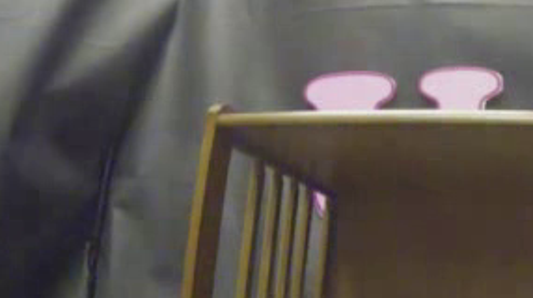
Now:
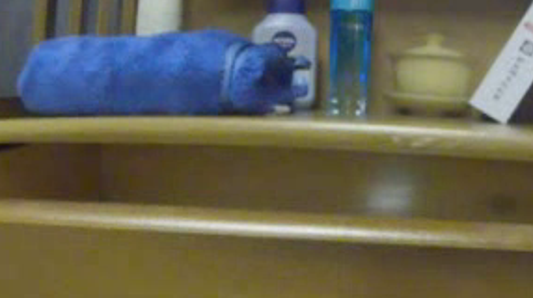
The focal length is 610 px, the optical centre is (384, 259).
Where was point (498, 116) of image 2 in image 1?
out of view
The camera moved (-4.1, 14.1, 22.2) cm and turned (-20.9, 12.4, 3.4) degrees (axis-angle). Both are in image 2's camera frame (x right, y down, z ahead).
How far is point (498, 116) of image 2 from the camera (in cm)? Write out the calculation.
In image 1: out of view, so can't triangulate
Estimated depth: about 44.5 cm
